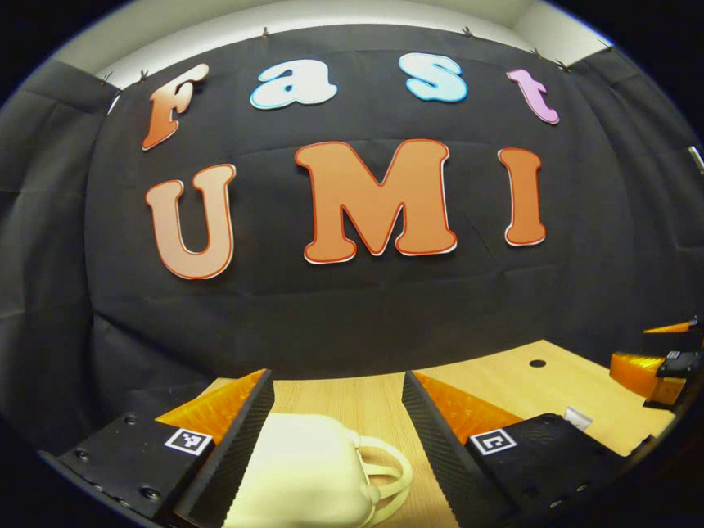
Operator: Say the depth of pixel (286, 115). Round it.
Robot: Measured from the camera, pixel (286, 115) is 51 cm away.
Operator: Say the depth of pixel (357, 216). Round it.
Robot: Measured from the camera, pixel (357, 216) is 57 cm away.
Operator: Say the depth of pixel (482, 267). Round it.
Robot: Measured from the camera, pixel (482, 267) is 64 cm away.
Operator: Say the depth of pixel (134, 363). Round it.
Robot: Measured from the camera, pixel (134, 363) is 54 cm away.
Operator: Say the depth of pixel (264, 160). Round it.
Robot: Measured from the camera, pixel (264, 160) is 54 cm away.
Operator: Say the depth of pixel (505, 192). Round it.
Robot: Measured from the camera, pixel (505, 192) is 57 cm away.
